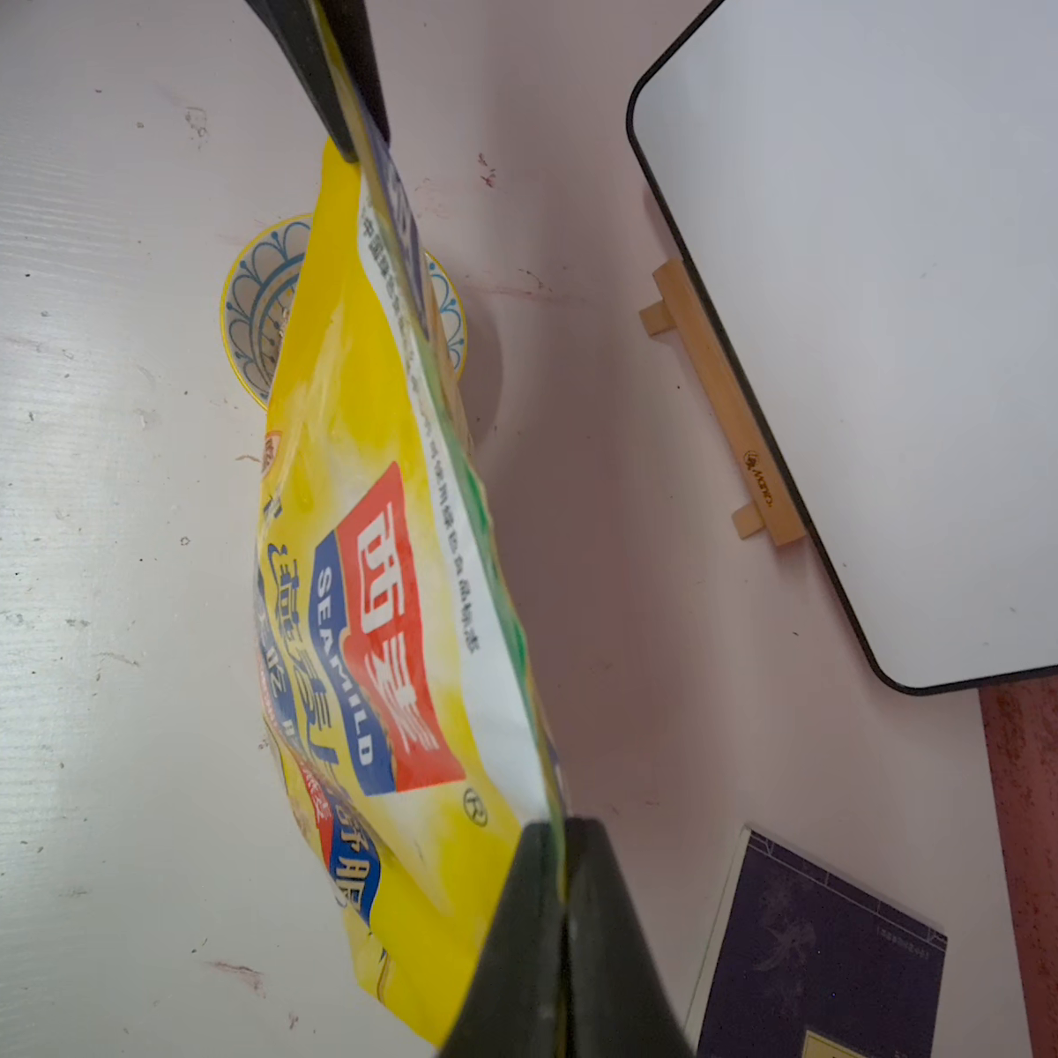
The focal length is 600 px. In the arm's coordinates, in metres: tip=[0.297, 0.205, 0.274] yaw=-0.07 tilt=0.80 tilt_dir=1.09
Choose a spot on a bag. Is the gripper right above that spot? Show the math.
Bag: at (362, 643)
Going straight down, the gripper lands at: (378, 730)
Gap right in the image ≈ -0.029 m
Gap up in the image ≈ 0.033 m
Image right, in the arm's axes = (cos(yaw), sin(yaw)) = (cos(-0.07), sin(-0.07)) = (0.998, -0.070)
Image up, in the arm's axes = (-sin(yaw), cos(yaw)) = (0.070, 0.998)
Move = gap right · image right + gap up · image up = -0.029 · (0.998, -0.070) + 0.033 · (0.070, 0.998) = (-0.027, 0.035) m
New position = tip + move = (0.297, 0.205) + (-0.027, 0.035) = (0.270, 0.240) m
Distance to move = √((-0.027)² + 0.035²) = 0.044 m
Lined up (within 0.02 m)? 0.044 ≥ 0.02, so no
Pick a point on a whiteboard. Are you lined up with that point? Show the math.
Whiteboard: at (1048, 322)
Going straight down, the gripper lands at: (378, 730)
Gap right in the image ≈ 0.291 m
Gap up in the image ≈ 0.193 m
Image right, in the arm's axes = (cos(yaw), sin(yaw)) = (cos(-0.07), sin(-0.07)) = (0.998, -0.070)
Image up, in the arm's axes = (-sin(yaw), cos(yaw)) = (0.070, 0.998)
Move = gap right · image right + gap up · image up = 0.291 · (0.998, -0.070) + 0.193 · (0.070, 0.998) = (0.304, 0.172) m
New position = tip + move = (0.297, 0.205) + (0.304, 0.172) = (0.601, 0.377) m
Distance to move = √(0.304² + 0.172²) = 0.349 m
Lined up (within 0.02 m)? 0.349 ≥ 0.02, so no
